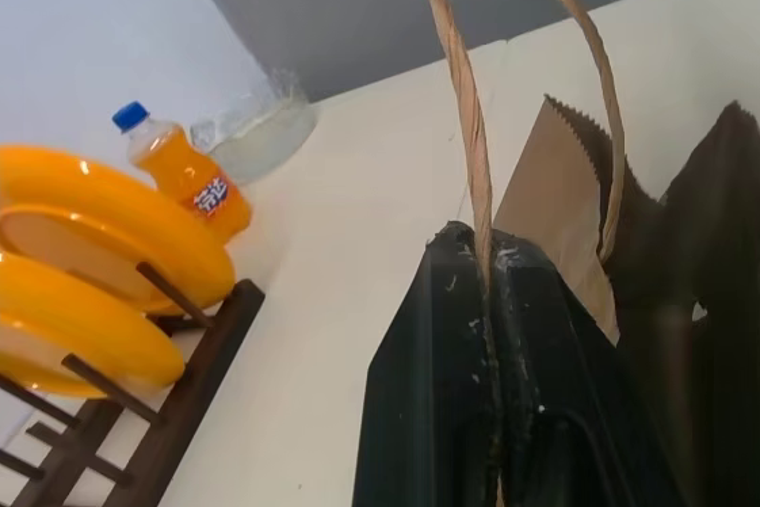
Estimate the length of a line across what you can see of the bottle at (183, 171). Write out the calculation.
Actual size ~ 15.2 cm
Edges: (119, 110), (244, 228)
Size in the image = sqrt((244 - 119)**2 + (228 - 110)**2) = 172 px
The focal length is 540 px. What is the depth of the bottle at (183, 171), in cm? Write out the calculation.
Depth = focal length * actual size / size in the image = 540 * 15.2 / 172 = 47.7 cm
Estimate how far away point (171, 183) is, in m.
0.482
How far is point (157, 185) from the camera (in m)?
0.488
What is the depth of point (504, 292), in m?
0.071
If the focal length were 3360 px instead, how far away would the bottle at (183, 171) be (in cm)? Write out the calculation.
Depth = focal length * actual size / size in the image = 3360 * 15.2 / 172 = 296.9 cm
